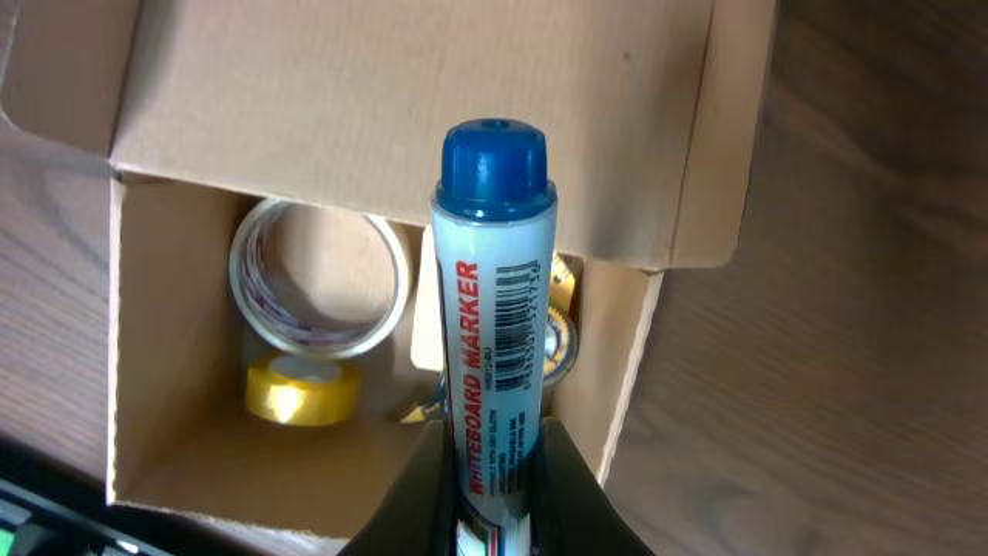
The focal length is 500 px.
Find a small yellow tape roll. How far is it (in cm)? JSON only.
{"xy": [303, 391], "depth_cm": 24.2}
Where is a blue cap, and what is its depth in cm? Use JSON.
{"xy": [496, 187], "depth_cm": 5.6}
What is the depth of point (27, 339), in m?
0.285
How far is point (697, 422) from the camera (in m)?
0.299
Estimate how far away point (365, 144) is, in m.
0.168
